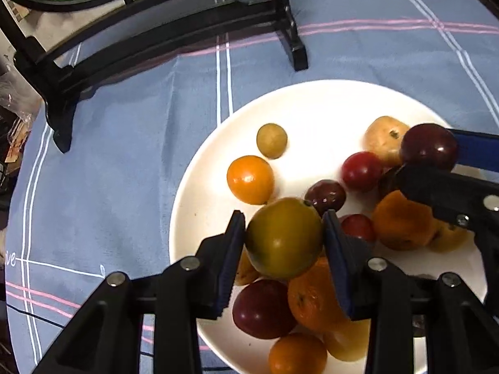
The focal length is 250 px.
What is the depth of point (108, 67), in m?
0.263
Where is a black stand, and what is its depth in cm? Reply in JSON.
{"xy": [77, 80], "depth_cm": 25.8}
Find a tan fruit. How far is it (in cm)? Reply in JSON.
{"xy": [384, 136], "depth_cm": 18.7}
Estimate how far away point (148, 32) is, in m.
0.252
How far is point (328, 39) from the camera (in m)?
0.290
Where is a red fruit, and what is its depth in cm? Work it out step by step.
Location: (363, 168)
Opposite edges: (351, 189), (371, 152)
Size in pixels = √((371 - 351)² + (189 - 152)²) = 42 px
Physical size ≈ 3.1 cm
Depth = focal length × physical size / size in pixels = 250 × 3.1 / 42 = 18.5 cm
